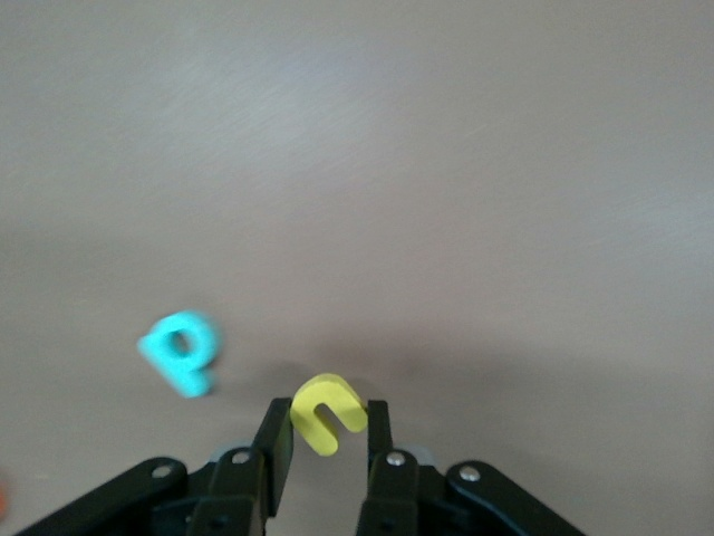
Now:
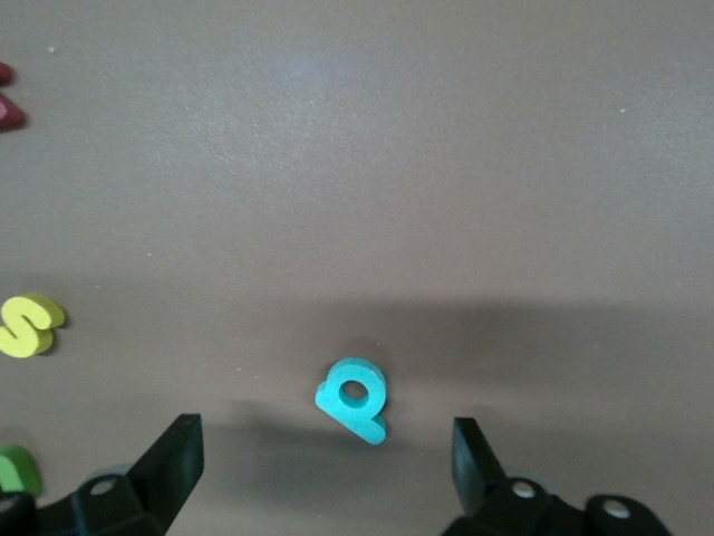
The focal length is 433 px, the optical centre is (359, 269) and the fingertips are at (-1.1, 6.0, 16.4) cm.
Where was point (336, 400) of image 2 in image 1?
[160, 347]
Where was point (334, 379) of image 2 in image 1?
[165, 326]
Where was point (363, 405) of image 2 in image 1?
[185, 358]
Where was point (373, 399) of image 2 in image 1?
[198, 353]
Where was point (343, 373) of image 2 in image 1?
[175, 323]
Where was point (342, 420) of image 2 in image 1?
[163, 368]
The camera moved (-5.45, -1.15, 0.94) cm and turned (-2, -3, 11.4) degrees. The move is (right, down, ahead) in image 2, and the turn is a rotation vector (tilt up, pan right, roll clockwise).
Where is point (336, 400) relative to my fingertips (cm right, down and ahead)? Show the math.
Match in image 1: (160, 347)
Lens distortion: small
Without the rotation = (160, 347) rotated by (2, 3, -11.4) degrees = (205, 365)
Disparity in x = 205 - 336 = -131 px
Pixels from centre = 205 - 359 = -154 px
Depth = (focal length · move right - pixels from centre · move ahead) / disparity = (433 · (-5.45) - (-154) · 0.94) / (-131) = (-2359.85 - (-144.76)) / (-131) = -2215.09 / (-131) = 16.9 cm
Right of the camera = (x - centre x) · depth / focal length = (336 - 359) · 16.9 / 433 = -0.9 cm
Down from the camera = (y - centre y) · depth / focal length = (400 - 269) · 16.9 / 433 = 5.1 cm
Offset = (right, down, depth) - fingertips = (-0.9, 5.1, 16.9) - (-1.1, 6.0, 16.4) = (0.2, -0.9, 0.5) cm
Is that point where the fingertips would close? maybe
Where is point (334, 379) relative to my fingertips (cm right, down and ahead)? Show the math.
Match in image 1: (165, 326)
Lens distortion: small
Without the rotation = (165, 326) rotated by (2, 3, -11.4) degrees = (206, 344)
Disparity in x = 206 - 334 = -128 px
Pixels from centre = 206 - 359 = -153 px
Depth = (focal length · move right - pixels from centre · move ahead) / disparity = (433 · (-5.45) - (-153) · 0.94) / (-128) = (-2359.85 - (-143.82)) / (-128) = -2216.03 / (-128) = 17.3 cm
Right of the camera = (x - centre x) · depth / focal length = (334 - 359) · 17.3 / 433 = -1.0 cm
Down from the camera = (y - centre y) · depth / focal length = (379 - 269) · 17.3 / 433 = 4.4 cm
Offset = (right, down, depth) - fingertips = (-1.0, 4.4, 17.3) - (-1.1, 6.0, 16.4) = (0.1, -1.6, 0.9) cm
Is that point where the fingertips would close? maybe
